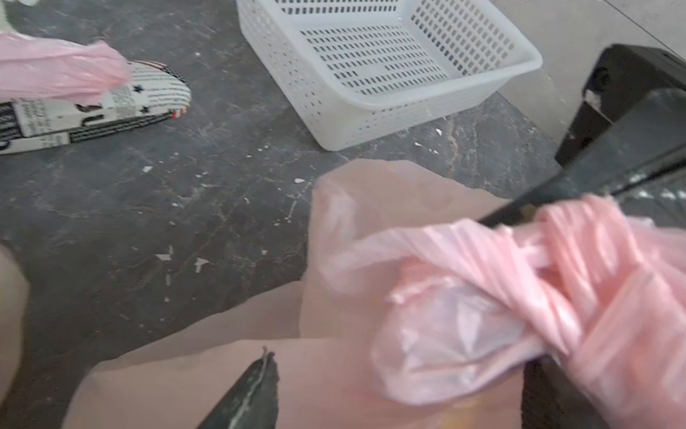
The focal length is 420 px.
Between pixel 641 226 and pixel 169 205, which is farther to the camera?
pixel 169 205

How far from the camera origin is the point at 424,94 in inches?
14.84

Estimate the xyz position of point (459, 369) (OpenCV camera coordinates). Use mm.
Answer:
(22, 26, 79)

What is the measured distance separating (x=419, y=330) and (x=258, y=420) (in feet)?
0.109

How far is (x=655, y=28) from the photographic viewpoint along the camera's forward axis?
0.493 m

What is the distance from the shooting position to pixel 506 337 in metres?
0.076

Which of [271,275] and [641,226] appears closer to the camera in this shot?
[641,226]

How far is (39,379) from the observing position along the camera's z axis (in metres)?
0.274

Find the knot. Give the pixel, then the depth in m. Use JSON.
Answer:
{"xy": [567, 283], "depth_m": 0.073}

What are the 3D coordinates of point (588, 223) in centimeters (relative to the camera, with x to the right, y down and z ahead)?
(4.7, 0.2, 7.5)

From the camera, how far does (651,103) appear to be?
9.2 centimetres

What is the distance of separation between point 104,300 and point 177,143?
5.34 inches

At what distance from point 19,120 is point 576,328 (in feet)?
1.192

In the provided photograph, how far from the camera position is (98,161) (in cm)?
35.3

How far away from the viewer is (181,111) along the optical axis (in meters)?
0.383

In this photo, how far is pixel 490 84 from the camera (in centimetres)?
46.0

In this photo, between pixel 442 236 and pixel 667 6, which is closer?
pixel 442 236

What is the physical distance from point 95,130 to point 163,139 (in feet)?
0.162
